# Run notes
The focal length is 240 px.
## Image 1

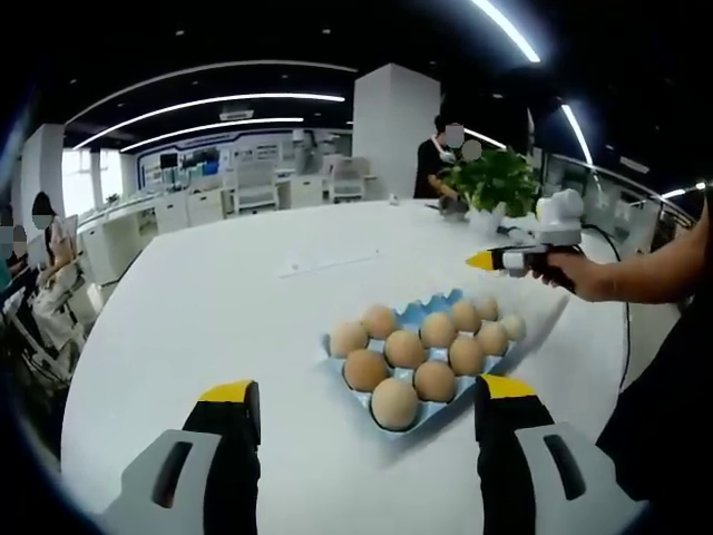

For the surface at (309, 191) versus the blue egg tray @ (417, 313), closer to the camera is the blue egg tray @ (417, 313).
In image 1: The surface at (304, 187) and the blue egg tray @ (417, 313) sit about 2.5 metres from each other.
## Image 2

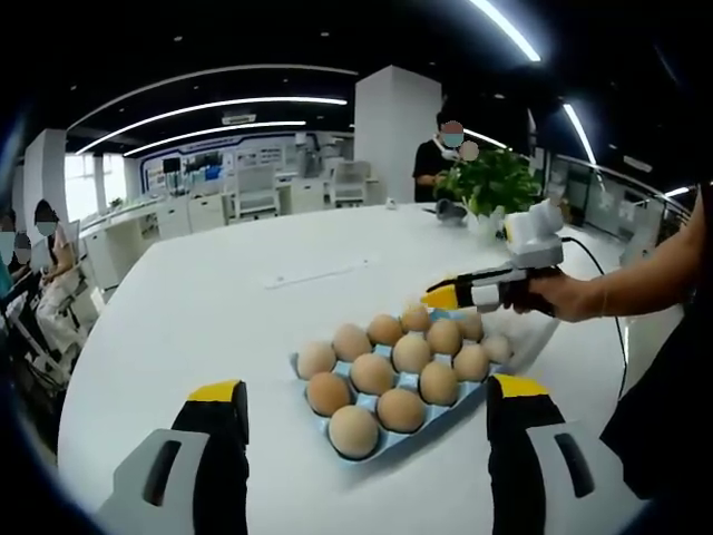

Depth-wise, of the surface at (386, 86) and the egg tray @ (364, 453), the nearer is the egg tray @ (364, 453).
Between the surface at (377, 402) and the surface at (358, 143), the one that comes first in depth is the surface at (377, 402).
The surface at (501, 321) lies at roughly 0.3 metres from the camera.
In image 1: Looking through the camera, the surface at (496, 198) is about 0.7 metres away.
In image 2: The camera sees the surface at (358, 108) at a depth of 3.3 metres.
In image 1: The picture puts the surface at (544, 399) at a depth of 0.2 metres.
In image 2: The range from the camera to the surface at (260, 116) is 4.7 metres.
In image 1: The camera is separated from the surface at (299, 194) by 2.5 metres.
